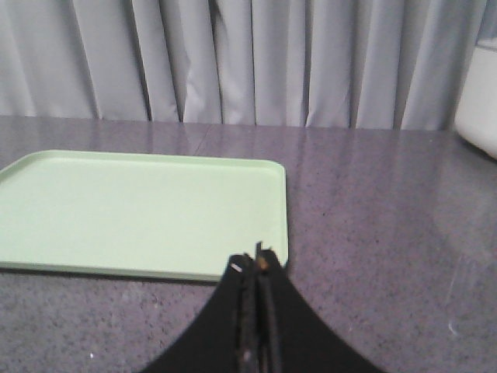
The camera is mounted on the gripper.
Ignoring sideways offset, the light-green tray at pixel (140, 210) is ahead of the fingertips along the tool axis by 30.1 cm.
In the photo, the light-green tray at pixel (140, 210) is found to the left of the gripper.
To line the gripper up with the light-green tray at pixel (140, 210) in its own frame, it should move 12.6 cm left and 11.9 cm down.
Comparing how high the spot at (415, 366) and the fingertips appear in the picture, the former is lower.
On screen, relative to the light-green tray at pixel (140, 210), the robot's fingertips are lower.
